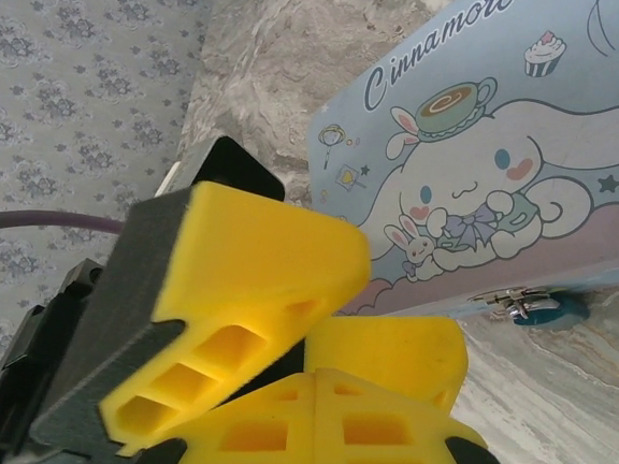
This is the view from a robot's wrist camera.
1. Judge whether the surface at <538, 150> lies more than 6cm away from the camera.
yes
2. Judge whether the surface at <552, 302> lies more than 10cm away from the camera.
yes
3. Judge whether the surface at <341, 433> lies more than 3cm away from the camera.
yes
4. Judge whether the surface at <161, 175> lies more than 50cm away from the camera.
yes
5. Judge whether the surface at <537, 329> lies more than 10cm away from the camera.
yes
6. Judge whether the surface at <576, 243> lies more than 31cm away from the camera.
no
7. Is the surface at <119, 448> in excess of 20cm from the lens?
no
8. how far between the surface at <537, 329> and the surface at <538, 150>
around 10.2cm
